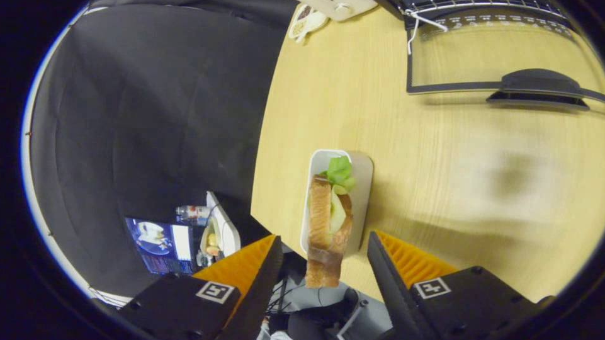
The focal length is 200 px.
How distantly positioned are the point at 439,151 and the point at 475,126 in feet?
0.191

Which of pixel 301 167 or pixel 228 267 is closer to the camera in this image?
pixel 228 267

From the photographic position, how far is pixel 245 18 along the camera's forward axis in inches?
22.22

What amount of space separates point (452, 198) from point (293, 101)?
385 mm

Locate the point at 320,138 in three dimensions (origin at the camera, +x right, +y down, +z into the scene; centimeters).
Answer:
(3.0, -6.2, 34.6)

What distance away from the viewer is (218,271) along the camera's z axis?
92 mm

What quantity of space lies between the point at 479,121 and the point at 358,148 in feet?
0.567

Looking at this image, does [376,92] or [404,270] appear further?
[376,92]

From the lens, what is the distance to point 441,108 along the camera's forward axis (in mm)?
191

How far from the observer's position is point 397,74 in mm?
238

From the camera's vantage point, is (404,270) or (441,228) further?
(441,228)

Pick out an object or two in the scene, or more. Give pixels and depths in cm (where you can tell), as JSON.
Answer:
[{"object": "small white tray", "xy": [361, 179], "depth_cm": 23.5}, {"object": "dark handle", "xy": [539, 87]}, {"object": "wire rack", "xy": [486, 2]}, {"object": "bottle", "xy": [192, 213]}, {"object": "wooden table", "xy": [469, 179], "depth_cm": 15.9}, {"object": "lit screen", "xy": [162, 243]}]

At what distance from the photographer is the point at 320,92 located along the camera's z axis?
36.5cm

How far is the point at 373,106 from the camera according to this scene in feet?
0.883

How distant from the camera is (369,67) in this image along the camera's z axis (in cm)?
27.7

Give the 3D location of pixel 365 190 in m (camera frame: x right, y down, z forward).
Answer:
(0.078, 0.030, 0.244)

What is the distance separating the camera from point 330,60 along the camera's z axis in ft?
1.151

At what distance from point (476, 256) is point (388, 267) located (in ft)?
0.477
